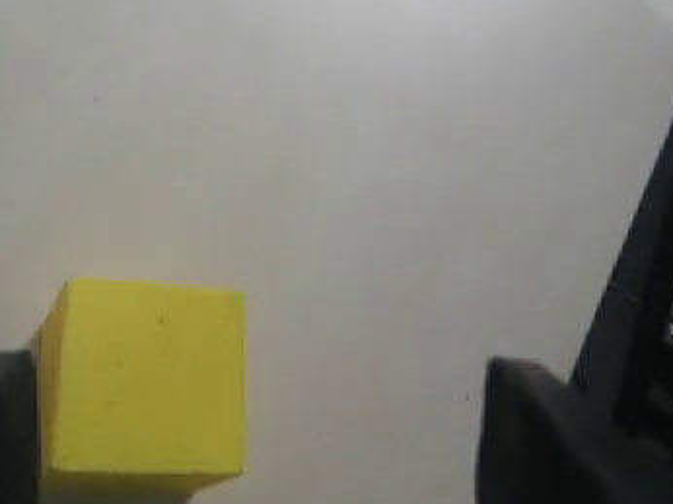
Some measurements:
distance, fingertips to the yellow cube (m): 0.187
